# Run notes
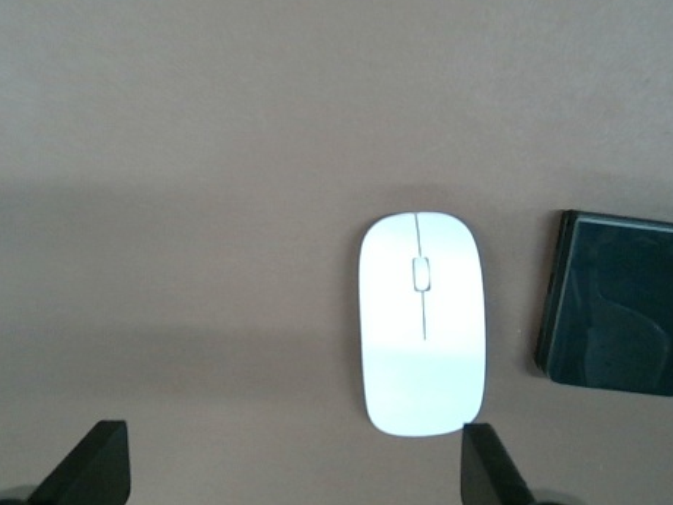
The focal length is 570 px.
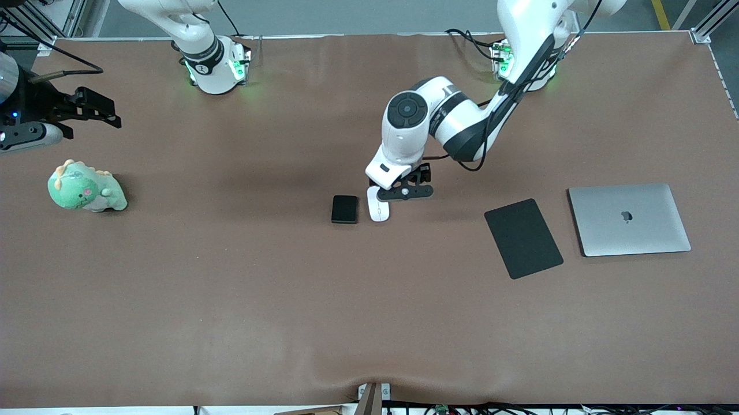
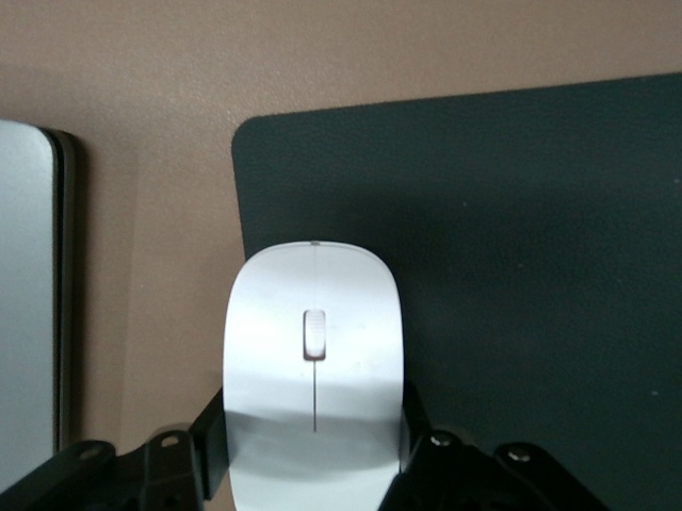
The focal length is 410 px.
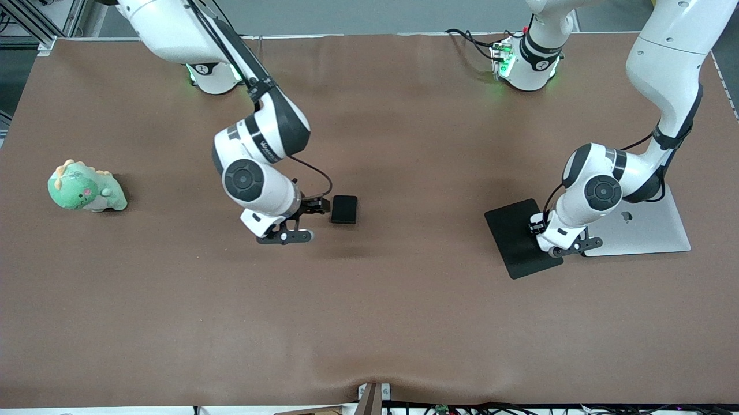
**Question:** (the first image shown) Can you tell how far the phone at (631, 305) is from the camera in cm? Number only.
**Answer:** 27.3

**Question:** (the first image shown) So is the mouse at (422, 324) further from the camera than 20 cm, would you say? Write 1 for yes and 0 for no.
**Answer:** 1

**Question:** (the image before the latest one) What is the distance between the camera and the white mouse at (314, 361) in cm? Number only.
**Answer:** 12.7

